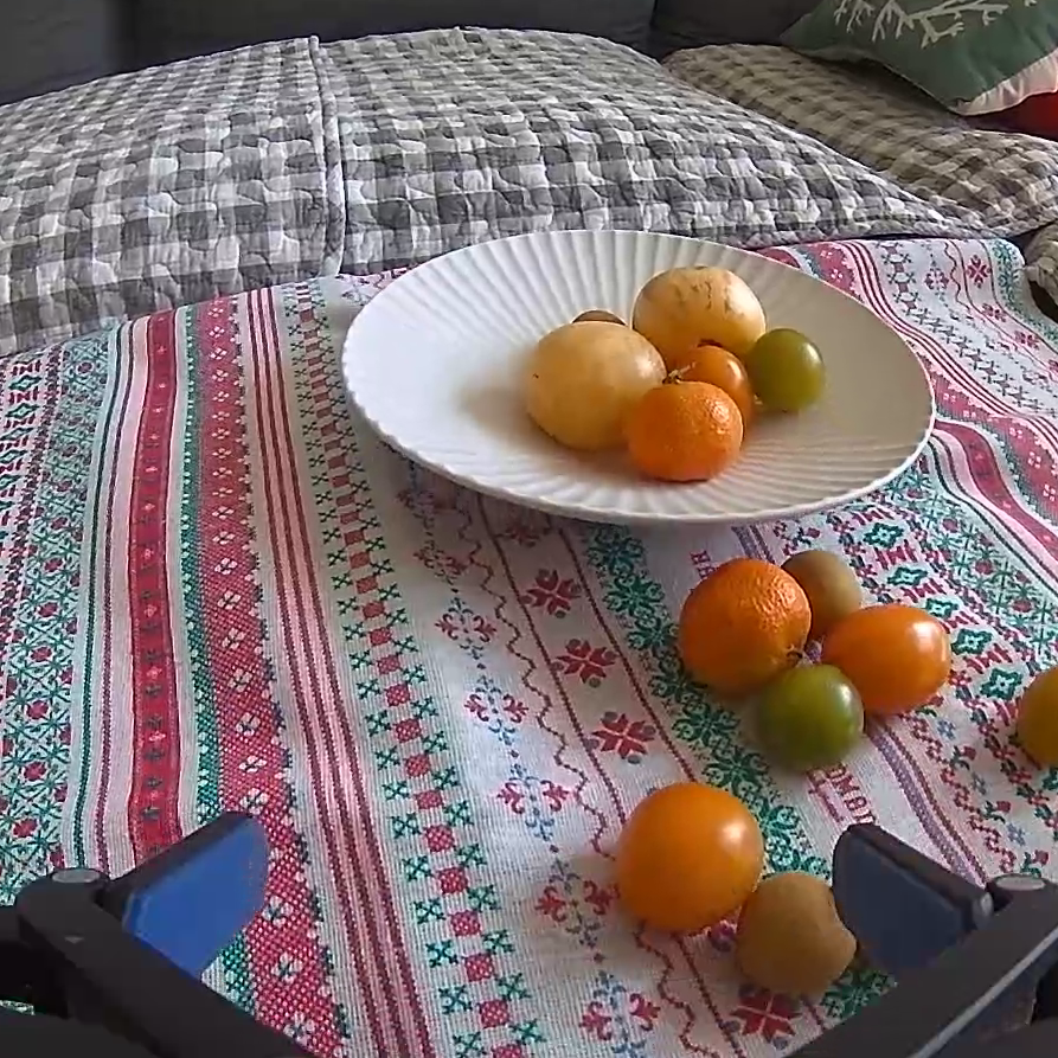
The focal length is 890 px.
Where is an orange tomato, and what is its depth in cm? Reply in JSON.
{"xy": [692, 840], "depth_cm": 18.3}
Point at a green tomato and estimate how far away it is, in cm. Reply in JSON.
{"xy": [810, 712], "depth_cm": 21.4}
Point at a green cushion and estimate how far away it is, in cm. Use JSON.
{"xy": [1001, 17], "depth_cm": 47.3}
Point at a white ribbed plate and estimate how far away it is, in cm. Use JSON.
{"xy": [435, 354], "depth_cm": 31.8}
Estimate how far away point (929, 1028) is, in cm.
6.6
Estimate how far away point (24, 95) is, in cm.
65.3
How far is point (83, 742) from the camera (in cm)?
21.8
